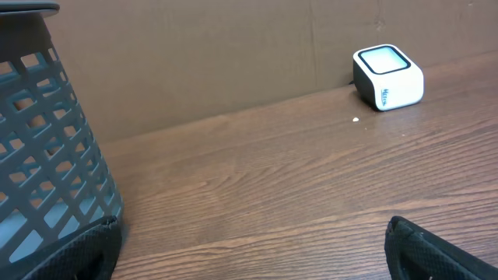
(1) how much distance between gripper fingers and the grey-blue plastic basket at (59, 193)
I need it in m. Number only.
Solution: 0.215
